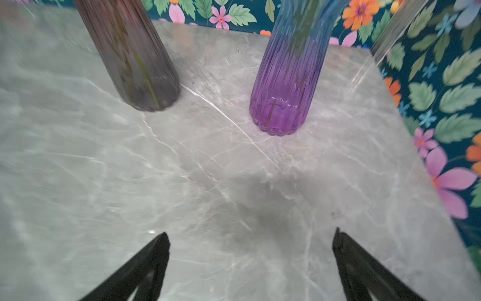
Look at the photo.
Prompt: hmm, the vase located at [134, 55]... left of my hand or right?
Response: left

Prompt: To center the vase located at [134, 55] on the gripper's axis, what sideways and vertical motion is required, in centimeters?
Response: 16.0 centimeters to the left / 8.9 centimeters up

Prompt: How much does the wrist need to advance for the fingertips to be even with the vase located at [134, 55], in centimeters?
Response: 19.7 centimeters

